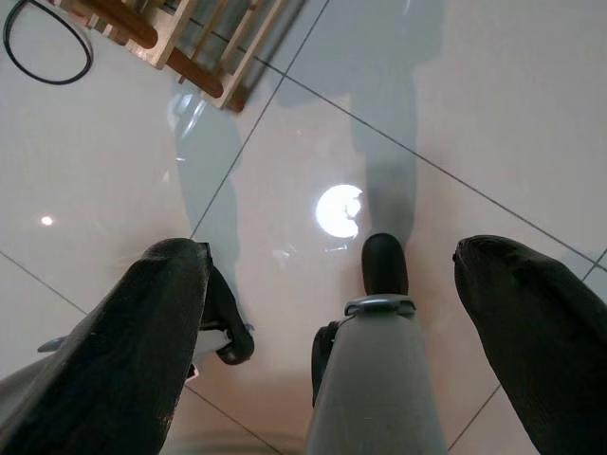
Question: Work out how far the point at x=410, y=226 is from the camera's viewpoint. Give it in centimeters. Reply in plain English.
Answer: 62.1 cm, roughly.

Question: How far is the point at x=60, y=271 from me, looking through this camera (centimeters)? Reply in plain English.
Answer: 73.1 cm.

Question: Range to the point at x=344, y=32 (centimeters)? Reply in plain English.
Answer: Somewhere near 60.2 cm.

